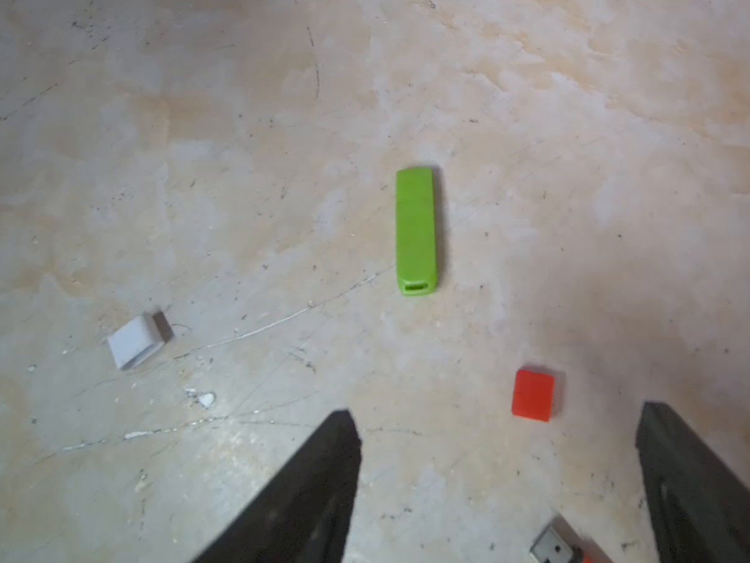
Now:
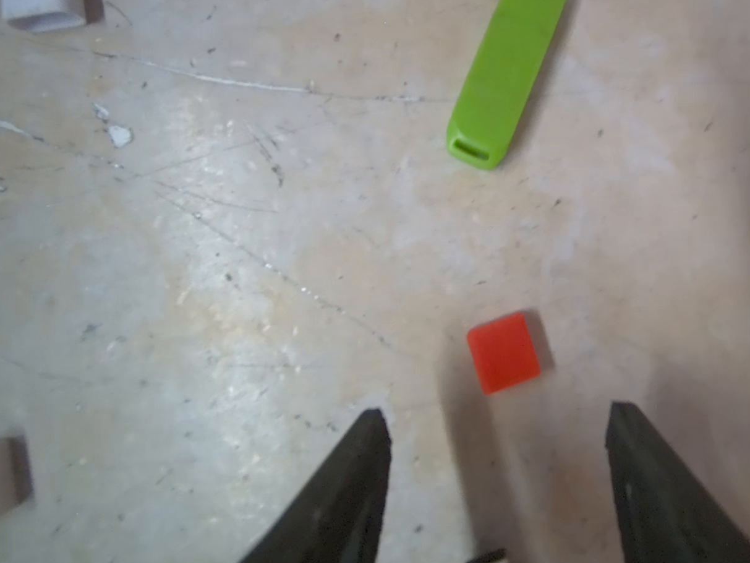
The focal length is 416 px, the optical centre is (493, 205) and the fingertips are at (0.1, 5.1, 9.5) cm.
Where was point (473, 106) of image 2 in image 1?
[406, 262]
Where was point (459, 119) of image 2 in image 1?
[402, 273]
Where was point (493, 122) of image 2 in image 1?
[421, 264]
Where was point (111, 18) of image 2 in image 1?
[178, 332]
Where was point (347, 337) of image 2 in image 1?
[393, 444]
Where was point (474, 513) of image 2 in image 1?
[521, 514]
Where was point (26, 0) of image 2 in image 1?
[130, 349]
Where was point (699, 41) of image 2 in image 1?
[516, 154]
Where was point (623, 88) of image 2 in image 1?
[487, 202]
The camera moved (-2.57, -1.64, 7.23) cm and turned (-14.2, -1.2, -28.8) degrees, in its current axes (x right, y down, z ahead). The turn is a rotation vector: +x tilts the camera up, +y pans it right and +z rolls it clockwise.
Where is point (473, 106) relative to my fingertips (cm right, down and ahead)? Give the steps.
In image 1: (406, 262)
Lens distortion: small
Corrected for the turn = (406, 262) rotated by (14.2, 1.2, 28.8) degrees = (423, 115)
Shift in x = 423 − 473 = -50 px
Pixels from centre = 423 − 493 = -70 px
Depth = (focal length × move right − pixels from centre × move ahead) / shift = (416 × (-2.57) − (-70) × 7.23) / (-50) = (-1069.12 − (-506.1)) / (-50) = -563.02 / (-50) = 11.3 cm
Right of the camera ≈ -0.6 cm
Down from the camera ≈ -2.5 cm
From the fingertips = (right, down, depth) − fingertips = (-0.6, -2.5, 11.3) − (0.1, 5.1, 9.5) = (-0.7, -7.6, 1.8) cm
Between the fingers? no
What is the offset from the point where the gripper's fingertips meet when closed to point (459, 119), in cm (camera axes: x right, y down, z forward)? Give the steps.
In image 1: (402, 273)
Lens distortion: small
Corrected for the turn = (402, 273) rotated by (14.2, 1.2, 28.8) degrees = (414, 123)
Shift in x = 414 − 459 = -45 px
Pixels from centre = 414 − 493 = -79 px
Depth = (focal length × move right − pixels from centre × move ahead) / shift = (416 × (-2.57) − (-79) × 7.23) / (-45) = (-1069.12 − (-571.17)) / (-45) = -497.95 / (-45) = 11.1 cm
Right of the camera ≈ -0.9 cm
Down from the camera ≈ -2.1 cm
From the fingertips = (right, down, depth) − fingertips = (-0.9, -2.1, 11.1) − (0.1, 5.1, 9.5) = (-1.0, -7.2, 1.6) cm
Between the fingers? no
